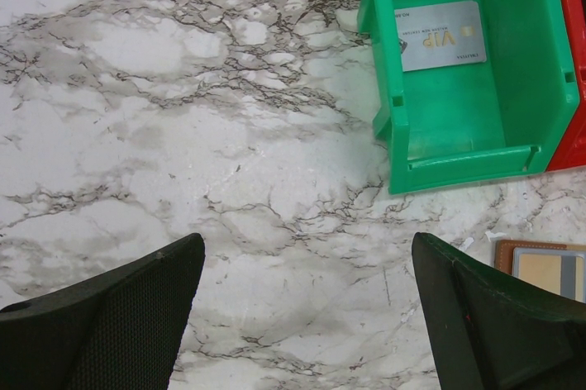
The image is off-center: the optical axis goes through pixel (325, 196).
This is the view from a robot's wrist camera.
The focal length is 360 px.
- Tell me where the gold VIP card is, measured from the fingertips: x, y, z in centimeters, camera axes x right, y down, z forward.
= (10.3, -16.0, 15.0)
